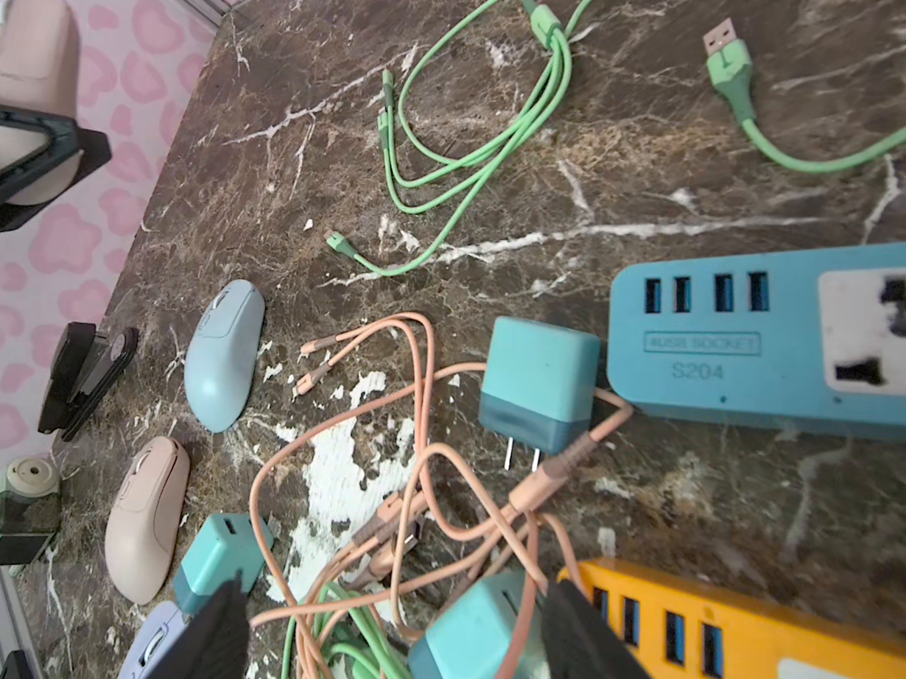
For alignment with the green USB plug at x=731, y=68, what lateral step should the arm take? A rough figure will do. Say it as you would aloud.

right: fourteen centimetres

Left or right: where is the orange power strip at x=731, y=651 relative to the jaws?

right

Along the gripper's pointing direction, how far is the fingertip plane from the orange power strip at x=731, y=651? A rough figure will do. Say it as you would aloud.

two centimetres

